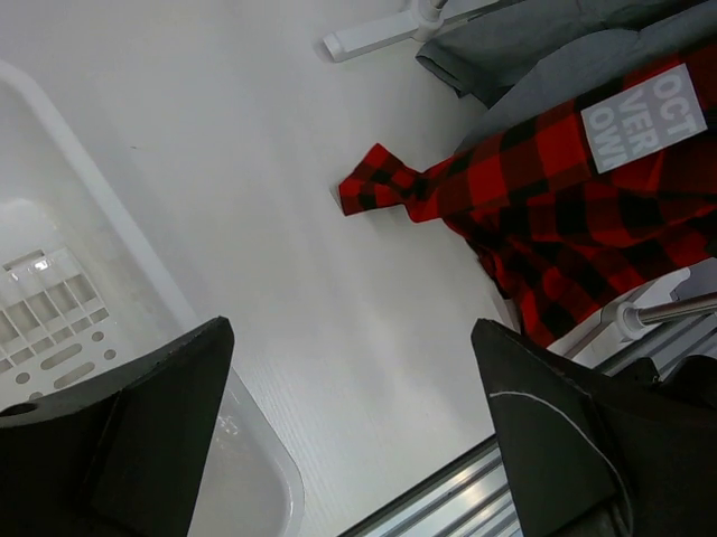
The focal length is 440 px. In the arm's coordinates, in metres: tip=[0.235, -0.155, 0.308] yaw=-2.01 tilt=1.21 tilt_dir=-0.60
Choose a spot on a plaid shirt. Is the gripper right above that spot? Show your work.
Plaid shirt: at (566, 235)
Where the gripper would land: (233, 380)
Offset right in the image ≈ 0.314 m
Offset up in the image ≈ 0.152 m
Image right, in the arm's axes = (cos(yaw), sin(yaw)) = (cos(-2.01), sin(-2.01)) = (-0.425, -0.905)
Image up, in the arm's axes = (-sin(yaw), cos(yaw)) = (0.905, -0.425)
Move = offset right * image right + offset up * image up = 0.314 * (-0.425, -0.905) + 0.152 * (0.905, -0.425) = (0.004, -0.349) m
New position = tip + move = (0.235, -0.155) + (0.004, -0.349) = (0.239, -0.504) m
Distance to move = sqrt(0.004^2 + (-0.349)^2) = 0.349 m
Lined up (within 0.02 m)? 0.349 >= 0.02, so no
